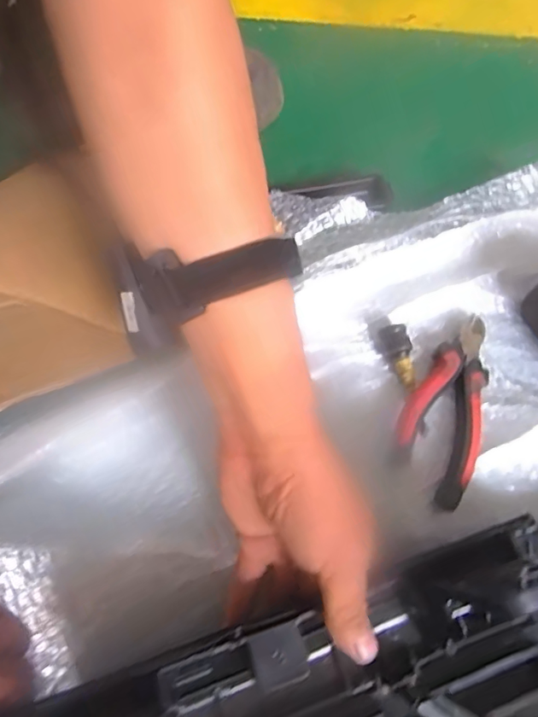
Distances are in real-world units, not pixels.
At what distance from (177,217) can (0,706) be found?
0.243 meters

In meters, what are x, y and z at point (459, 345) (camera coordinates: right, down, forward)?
(0.150, -0.010, 0.380)

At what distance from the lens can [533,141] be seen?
502 mm

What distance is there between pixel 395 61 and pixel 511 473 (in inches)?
19.37

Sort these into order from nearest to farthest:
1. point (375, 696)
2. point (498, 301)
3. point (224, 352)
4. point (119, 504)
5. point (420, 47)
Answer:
point (224, 352) < point (375, 696) < point (119, 504) < point (498, 301) < point (420, 47)

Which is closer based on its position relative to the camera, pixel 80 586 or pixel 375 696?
pixel 375 696

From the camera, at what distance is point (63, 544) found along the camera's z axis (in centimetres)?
31.8

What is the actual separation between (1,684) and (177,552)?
0.117 m

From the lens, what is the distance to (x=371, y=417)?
0.376m

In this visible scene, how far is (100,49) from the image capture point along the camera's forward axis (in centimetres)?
20.1

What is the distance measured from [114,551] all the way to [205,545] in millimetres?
60

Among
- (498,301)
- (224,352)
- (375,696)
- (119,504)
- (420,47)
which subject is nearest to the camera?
(224,352)

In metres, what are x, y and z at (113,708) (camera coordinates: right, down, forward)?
(-0.077, 0.173, 0.238)

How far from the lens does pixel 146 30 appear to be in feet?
0.645

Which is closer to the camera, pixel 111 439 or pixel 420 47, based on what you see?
pixel 111 439

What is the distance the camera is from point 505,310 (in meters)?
0.409

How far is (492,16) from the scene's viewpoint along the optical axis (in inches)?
22.67

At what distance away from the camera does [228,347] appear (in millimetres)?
239

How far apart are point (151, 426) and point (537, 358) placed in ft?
1.029

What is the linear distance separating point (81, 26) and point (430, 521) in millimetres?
347

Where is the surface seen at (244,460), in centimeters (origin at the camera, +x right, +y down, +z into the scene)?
(-1.3, 5.3, 25.0)

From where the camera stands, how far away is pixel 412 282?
415 millimetres

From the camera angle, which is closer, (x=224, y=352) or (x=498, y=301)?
(x=224, y=352)
